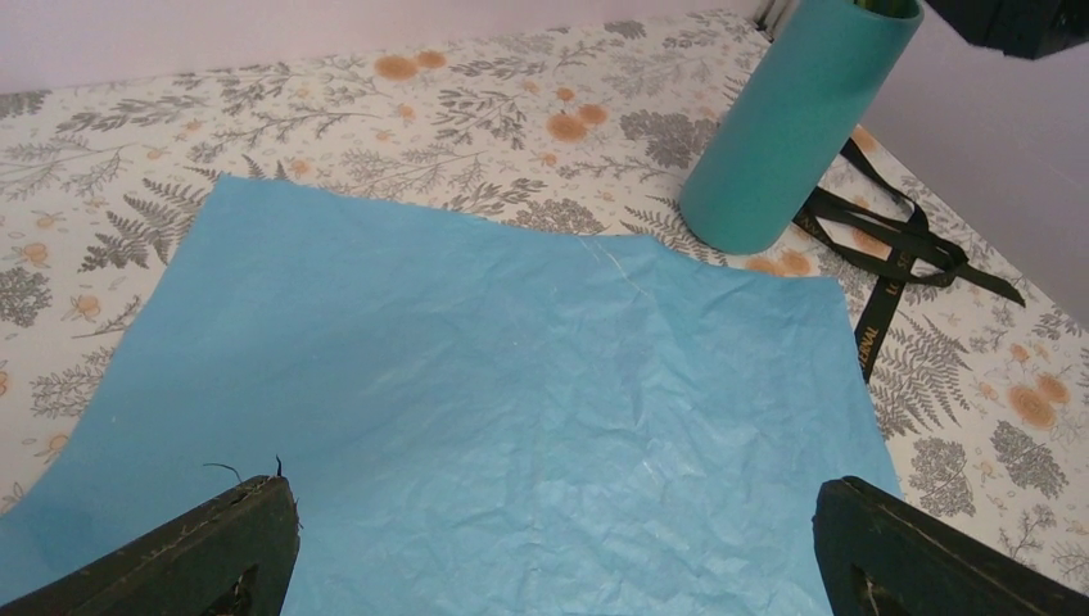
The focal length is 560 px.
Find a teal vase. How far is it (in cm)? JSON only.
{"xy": [837, 48], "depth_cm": 35.0}
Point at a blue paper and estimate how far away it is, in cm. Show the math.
Pixel: (561, 411)
Edges: (100, 388), (875, 423)
Span in pixels = √((875 − 100)² + (423 − 388)²) = 776 px
Real span ≈ 52.7 cm
Distance = focal length × real span / span in pixels = 560 × 52.7 / 776 = 38.0 cm
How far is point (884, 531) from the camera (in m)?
0.07
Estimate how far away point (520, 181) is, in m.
0.50
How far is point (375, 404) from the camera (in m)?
0.36
